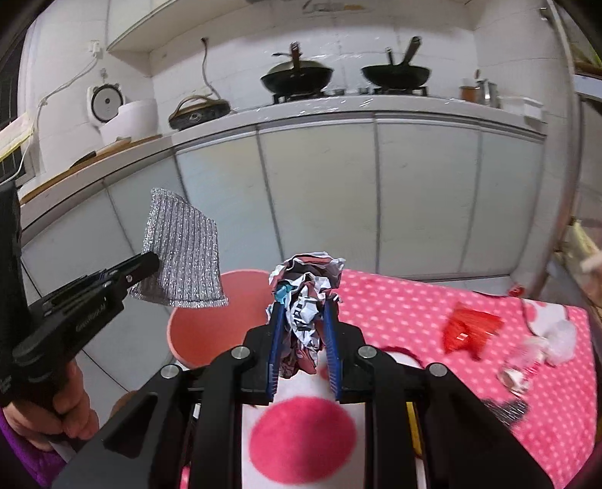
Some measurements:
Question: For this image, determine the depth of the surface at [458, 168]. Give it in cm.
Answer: Close to 66.0 centimetres.

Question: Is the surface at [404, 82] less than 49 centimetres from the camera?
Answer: Nope

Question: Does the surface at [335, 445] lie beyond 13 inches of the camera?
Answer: Nope

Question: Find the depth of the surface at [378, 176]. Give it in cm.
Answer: 74.6 centimetres from the camera.

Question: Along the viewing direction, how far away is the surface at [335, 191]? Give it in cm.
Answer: Somewhere near 80.4 centimetres.

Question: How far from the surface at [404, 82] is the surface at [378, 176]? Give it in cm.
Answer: approx 45.9 centimetres

